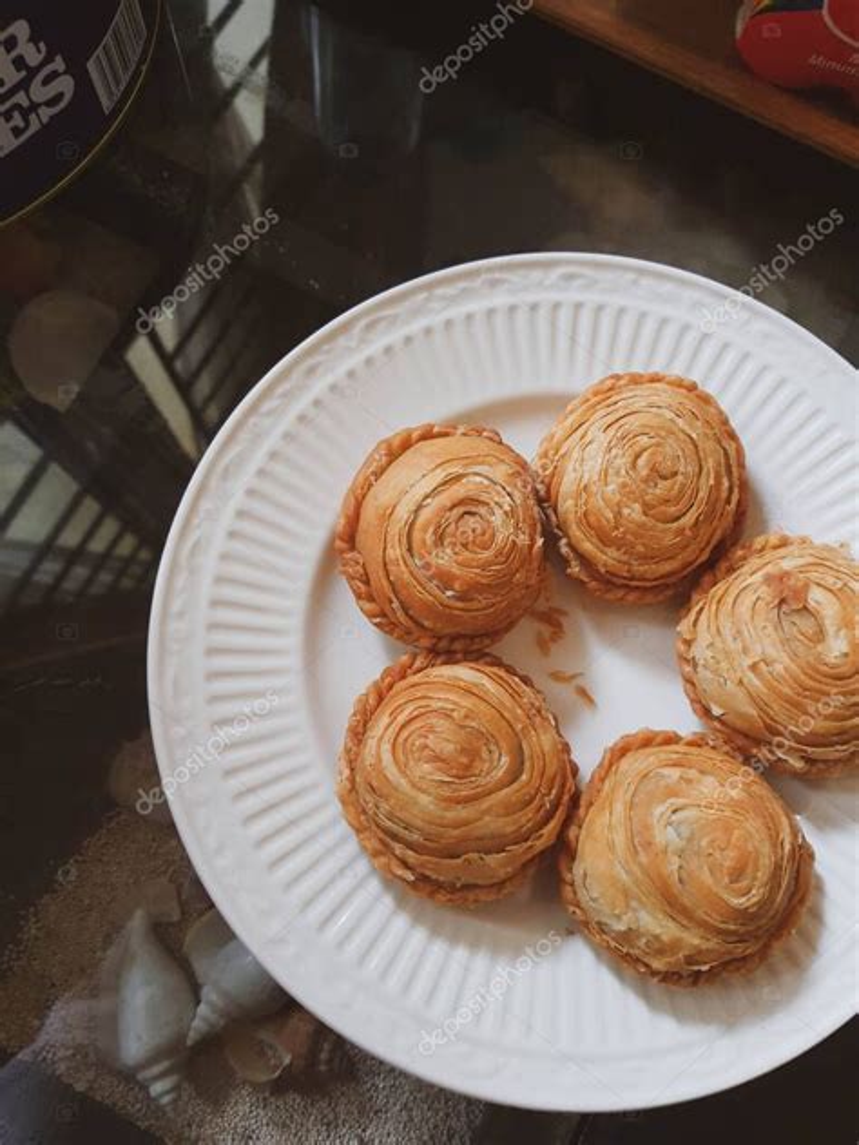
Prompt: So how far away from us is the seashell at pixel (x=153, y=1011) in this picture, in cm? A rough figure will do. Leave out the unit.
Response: 54

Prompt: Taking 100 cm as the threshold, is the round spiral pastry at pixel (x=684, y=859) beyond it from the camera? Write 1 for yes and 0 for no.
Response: 0

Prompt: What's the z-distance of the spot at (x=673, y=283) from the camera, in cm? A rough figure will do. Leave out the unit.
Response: 55

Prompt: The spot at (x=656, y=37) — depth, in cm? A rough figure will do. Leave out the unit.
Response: 58

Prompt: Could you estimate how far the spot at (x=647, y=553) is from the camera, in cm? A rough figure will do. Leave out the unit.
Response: 51

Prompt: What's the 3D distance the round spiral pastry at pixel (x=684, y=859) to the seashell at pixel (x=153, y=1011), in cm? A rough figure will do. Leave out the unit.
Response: 18

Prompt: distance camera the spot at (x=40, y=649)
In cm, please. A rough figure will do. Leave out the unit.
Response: 56

